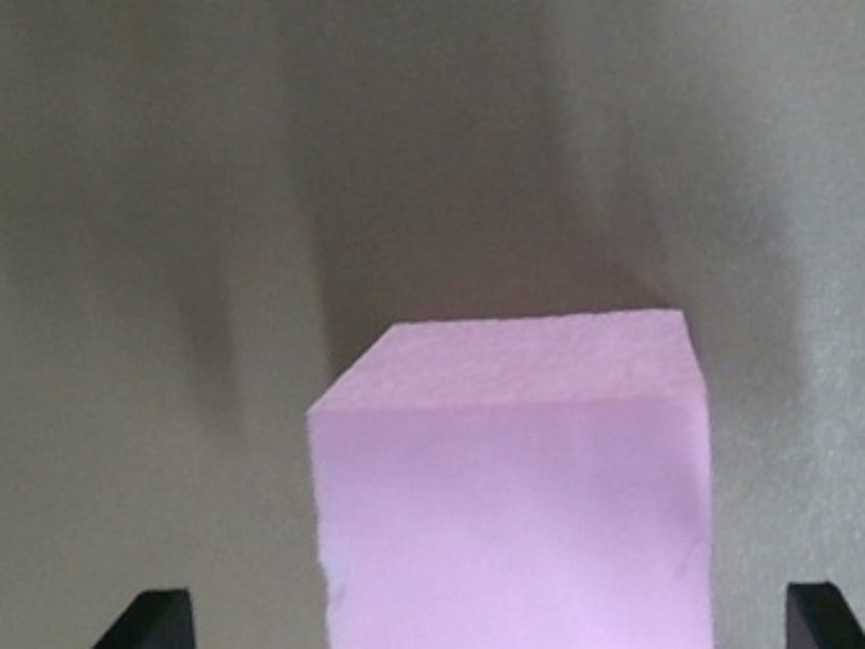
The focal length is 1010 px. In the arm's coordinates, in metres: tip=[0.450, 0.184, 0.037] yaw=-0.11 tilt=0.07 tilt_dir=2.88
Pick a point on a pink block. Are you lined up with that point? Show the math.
Pink block: at (510, 468)
Spot straight below the gripper: (493, 598)
Gap right in the picture ≈ 0.005 m
Gap up in the picture ≈ 0.028 m
Picture right, in the arm's axes = (cos(yaw), sin(yaw)) = (cos(-0.11), sin(-0.11)) = (0.994, -0.110)
Picture up, in the arm's axes = (-sin(yaw), cos(yaw)) = (0.110, 0.994)
Move = gap right × picture right + gap up × picture up = 0.005 × (0.994, -0.110) + 0.028 × (0.110, 0.994) = (0.008, 0.027) m
Goal = tip + move = (0.450, 0.184) + (0.008, 0.027) = (0.458, 0.211) m
Length of the move = √(0.008² + 0.027²) = 0.028 m
Lined up (within 0.02 m)? 0.028 ≥ 0.02, so no
